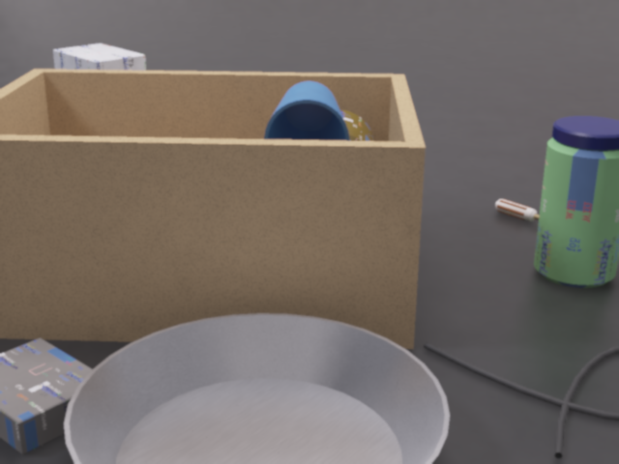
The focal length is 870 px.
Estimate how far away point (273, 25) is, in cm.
225.8
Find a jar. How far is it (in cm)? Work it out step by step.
Position in the image: (580, 203)
Edges: (573, 286), (592, 116)
Apparent size = √((592 - 573)² + (286 - 116)²) = 171 px
True size ≈ 15.8 cm
Depth = focal length × true size / apparent size = 870 × 15.8 / 171 = 80.4 cm
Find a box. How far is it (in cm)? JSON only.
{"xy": [36, 392], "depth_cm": 59.3}
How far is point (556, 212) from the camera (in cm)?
79.2
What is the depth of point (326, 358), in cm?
64.6
